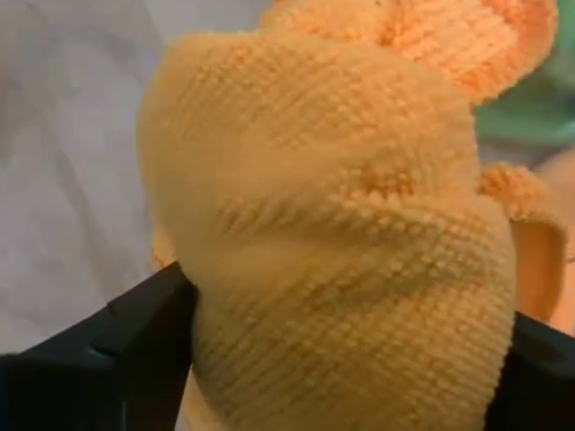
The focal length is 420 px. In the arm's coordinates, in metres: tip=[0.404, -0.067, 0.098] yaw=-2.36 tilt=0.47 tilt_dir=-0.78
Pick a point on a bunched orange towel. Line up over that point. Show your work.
Bunched orange towel: pixel (343, 224)
Where the gripper would land: (300, 269)
Offset right in the picture ~ 0.002 m
Offset up in the picture ~ 0.011 m
Picture right, in the arm's axes = (cos(yaw), sin(yaw)) = (cos(-2.36), sin(-2.36)) = (-0.710, -0.704)
Picture up, in the arm's axes = (-sin(yaw), cos(yaw)) = (0.704, -0.710)
Move = offset right * picture right + offset up * picture up = 0.002 * (-0.710, -0.704) + 0.011 * (0.704, -0.710) = (0.006, -0.009) m
Goal = tip + move = (0.404, -0.067) + (0.006, -0.009) = (0.410, -0.076) m
Distance to move = sqrt(0.006**2 + (-0.009)**2) = 0.011 m
Lined up to begin with (within 0.02 m)? 0.011 < 0.02, so yes
